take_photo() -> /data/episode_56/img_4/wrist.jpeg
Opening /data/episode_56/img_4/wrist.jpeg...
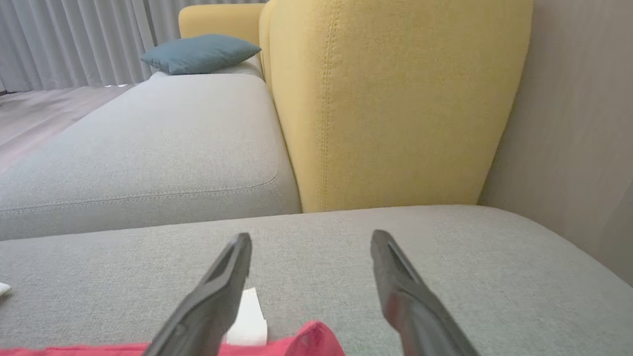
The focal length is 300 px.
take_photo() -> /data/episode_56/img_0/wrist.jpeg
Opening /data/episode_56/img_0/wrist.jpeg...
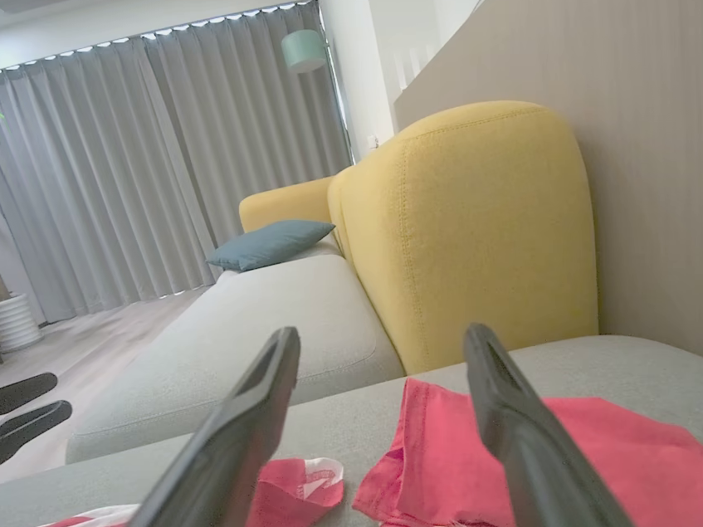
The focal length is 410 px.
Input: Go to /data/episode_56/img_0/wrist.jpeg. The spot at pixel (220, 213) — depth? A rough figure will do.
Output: approx. 373 cm
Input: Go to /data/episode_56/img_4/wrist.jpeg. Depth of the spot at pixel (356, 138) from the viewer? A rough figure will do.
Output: approx. 43 cm
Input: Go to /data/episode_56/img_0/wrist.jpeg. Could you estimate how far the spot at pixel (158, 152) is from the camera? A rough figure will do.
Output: approx. 359 cm
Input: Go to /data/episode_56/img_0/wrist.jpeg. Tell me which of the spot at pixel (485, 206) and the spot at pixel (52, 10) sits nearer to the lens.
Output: the spot at pixel (485, 206)
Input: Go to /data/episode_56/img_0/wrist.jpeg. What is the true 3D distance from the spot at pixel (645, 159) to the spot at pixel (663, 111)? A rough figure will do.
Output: approx. 6 cm
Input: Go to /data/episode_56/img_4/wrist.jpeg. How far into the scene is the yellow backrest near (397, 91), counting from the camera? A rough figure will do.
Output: approx. 40 cm
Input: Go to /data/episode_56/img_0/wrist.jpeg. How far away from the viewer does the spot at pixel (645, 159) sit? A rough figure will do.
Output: approx. 50 cm
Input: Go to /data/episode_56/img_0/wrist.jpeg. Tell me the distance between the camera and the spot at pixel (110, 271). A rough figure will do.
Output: approx. 371 cm
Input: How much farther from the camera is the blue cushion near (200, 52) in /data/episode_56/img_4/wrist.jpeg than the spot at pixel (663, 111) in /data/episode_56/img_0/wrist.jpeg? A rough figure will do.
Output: 102 cm
